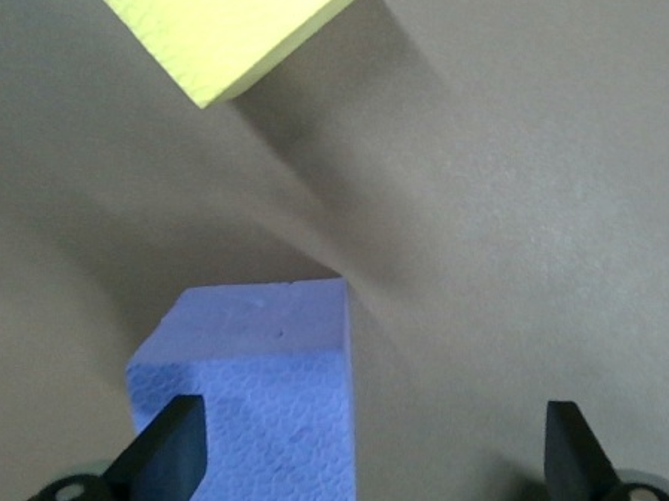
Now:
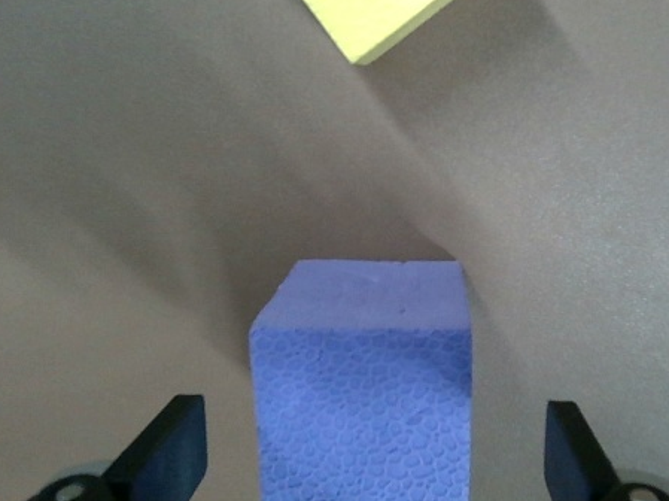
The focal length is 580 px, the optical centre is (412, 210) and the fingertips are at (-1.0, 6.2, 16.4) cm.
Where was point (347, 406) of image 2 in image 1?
[230, 431]
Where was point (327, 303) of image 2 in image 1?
[207, 332]
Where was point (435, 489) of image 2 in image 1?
out of view
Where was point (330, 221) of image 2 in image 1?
[214, 248]
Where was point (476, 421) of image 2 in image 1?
[367, 429]
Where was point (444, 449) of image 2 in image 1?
[327, 462]
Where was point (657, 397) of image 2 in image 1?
[542, 388]
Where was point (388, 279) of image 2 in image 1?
[272, 302]
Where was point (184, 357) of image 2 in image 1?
[74, 395]
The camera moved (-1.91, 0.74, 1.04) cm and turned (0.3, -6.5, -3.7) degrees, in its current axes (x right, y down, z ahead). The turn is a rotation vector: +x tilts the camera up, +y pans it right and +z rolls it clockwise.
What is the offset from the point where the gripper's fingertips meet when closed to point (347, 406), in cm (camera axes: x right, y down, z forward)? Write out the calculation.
In image 1: (230, 431)
Lens distortion: small
Corrected for the turn = (230, 431) rotated by (-0.3, 6.5, 3.7) degrees = (286, 418)
Parallax in x = 286 − 347 = -61 px
Pixels from centre = 286 − 412 = -126 px
Depth = (focal length × move right − pixels from centre × move ahead) / parallax = (580 × (-1.91) − (-126) × 1.04) / (-61) = (-1107.8 − (-131.04)) / (-61) = -976.76 / (-61) = 16.0 cm
Right of the camera = (x − centre x) × depth / focal length = (347 − 412) × 16.0 / 580 = -1.8 cm
Down from the camera = (y − centre y) × depth / focal length = (406 − 210) × 16.0 / 580 = 5.4 cm
Offset = (right, down, depth) − fingertips = (-1.8, 5.4, 16.0) − (-1.0, 6.2, 16.4) = (-0.8, -0.8, -0.4) cm
If I closed now, would that point be between the fingertips? yes
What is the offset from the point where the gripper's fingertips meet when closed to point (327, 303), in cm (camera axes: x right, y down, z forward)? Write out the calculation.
In image 1: (207, 332)
Lens distortion: small
Corrected for the turn = (207, 332) rotated by (-0.3, 6.5, 3.7) degrees = (271, 320)
Parallax in x = 271 − 327 = -56 px
Pixels from centre = 271 − 412 = -141 px
Depth = (focal length × move right − pixels from centre × move ahead) / parallax = (580 × (-1.91) − (-141) × 1.04) / (-56) = (-1107.8 − (-146.64)) / (-56) = -961.16 / (-56) = 17.2 cm
Right of the camera = (x − centre x) × depth / focal length = (327 − 412) × 17.2 / 580 = -2.5 cm
Down from the camera = (y − centre y) × depth / focal length = (303 − 210) × 17.2 / 580 = 2.8 cm
Offset = (right, down, depth) − fingertips = (-2.5, 2.8, 17.2) − (-1.0, 6.2, 16.4) = (-1.5, -3.4, 0.8) cm
If I closed now, would that point be between the fingertips? no
